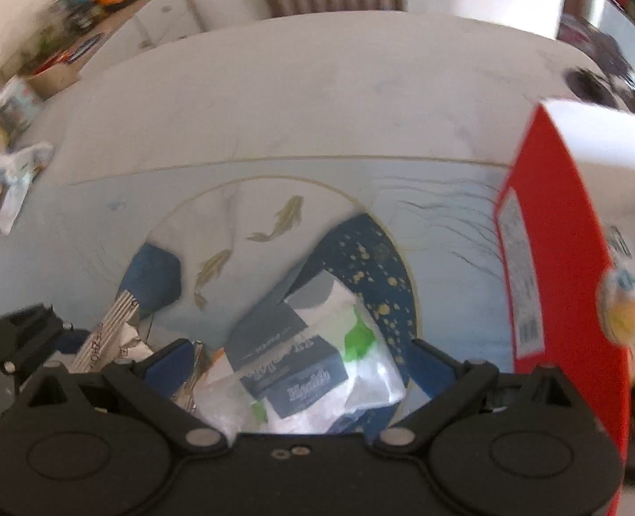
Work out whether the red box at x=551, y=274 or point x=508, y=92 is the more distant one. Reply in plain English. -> Point x=508, y=92 is the farther one.
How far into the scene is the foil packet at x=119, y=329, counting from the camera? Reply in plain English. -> I'd estimate 179 millimetres.
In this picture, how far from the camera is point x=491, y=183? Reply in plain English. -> It's roughly 236 millimetres from the lens.
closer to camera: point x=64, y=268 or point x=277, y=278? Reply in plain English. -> The nearer one is point x=277, y=278.
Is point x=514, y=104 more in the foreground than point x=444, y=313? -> No.
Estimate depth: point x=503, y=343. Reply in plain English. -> 187 millimetres.
